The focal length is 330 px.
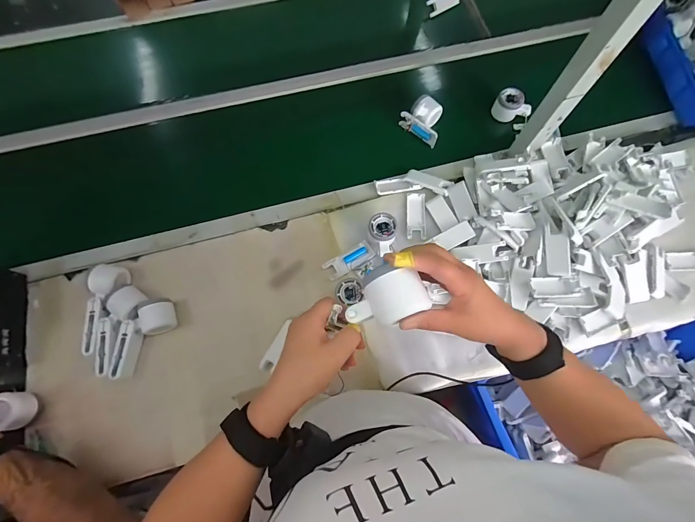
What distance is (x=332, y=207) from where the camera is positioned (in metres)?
0.711

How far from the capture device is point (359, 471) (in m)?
0.252

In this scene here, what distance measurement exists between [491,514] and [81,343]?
26.68 inches

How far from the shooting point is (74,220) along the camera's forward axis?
3.295 feet

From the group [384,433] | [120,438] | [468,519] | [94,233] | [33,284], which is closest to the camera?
[468,519]

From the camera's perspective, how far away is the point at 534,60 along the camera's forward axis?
27.24 inches

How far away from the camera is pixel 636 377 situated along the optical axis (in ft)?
2.165

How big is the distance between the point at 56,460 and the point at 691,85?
137.9 cm

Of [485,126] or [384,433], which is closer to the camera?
[384,433]

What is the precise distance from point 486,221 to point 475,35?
0.566 m

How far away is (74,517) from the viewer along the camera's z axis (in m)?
0.425

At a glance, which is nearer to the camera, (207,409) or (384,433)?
(384,433)

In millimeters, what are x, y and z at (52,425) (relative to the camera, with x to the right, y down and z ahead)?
(-516, 287, 578)

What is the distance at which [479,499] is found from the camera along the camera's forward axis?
22.4cm

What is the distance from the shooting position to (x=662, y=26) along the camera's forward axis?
2.561 feet

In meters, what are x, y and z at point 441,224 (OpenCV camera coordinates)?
(0.196, -0.077, 0.692)

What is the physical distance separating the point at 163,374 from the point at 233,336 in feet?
0.461

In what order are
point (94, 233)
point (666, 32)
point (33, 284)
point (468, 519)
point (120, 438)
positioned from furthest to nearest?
point (94, 233) > point (666, 32) > point (33, 284) > point (120, 438) > point (468, 519)

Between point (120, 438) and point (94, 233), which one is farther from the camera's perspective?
point (94, 233)

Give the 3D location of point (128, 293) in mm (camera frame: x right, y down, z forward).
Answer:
(-416, 61, 627)

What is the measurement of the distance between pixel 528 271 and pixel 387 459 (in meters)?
0.506

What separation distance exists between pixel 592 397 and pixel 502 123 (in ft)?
2.211

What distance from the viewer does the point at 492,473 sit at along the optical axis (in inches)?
9.48
